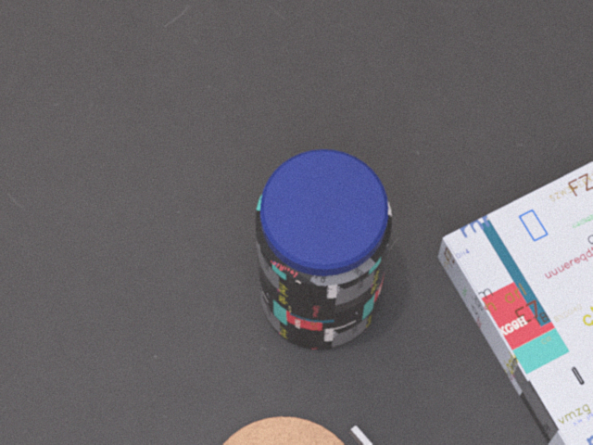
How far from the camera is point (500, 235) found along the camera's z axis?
90.6 cm

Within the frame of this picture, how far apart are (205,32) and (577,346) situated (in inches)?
12.17

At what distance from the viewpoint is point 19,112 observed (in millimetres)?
971

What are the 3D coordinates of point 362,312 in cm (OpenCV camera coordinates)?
(3.7, 5.1, 87.1)

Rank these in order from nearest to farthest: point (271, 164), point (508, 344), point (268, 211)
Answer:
point (268, 211) → point (508, 344) → point (271, 164)

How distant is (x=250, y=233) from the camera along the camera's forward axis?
3.095 ft

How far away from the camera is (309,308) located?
2.745ft

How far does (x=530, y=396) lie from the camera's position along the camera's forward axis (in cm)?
88.7

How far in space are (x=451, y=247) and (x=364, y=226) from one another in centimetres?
12.8

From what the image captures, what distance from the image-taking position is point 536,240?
90.5 centimetres

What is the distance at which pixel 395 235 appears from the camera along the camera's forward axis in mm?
943

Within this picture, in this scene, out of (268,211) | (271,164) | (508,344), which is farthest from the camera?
(271,164)

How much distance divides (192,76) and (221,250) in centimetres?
11.8

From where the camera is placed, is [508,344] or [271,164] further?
[271,164]

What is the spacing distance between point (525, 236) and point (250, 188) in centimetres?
17.1

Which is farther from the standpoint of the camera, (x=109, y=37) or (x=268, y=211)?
(x=109, y=37)

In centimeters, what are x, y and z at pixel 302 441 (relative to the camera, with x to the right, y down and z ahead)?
(0.3, 12.6, 89.5)

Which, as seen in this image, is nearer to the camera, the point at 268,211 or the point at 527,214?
the point at 268,211

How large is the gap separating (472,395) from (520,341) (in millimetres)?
48

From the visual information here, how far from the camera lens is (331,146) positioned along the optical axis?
96.3 cm

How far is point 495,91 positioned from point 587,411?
0.22 meters

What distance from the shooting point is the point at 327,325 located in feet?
2.84

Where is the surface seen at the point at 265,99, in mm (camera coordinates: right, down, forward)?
(-19, -77, 974)
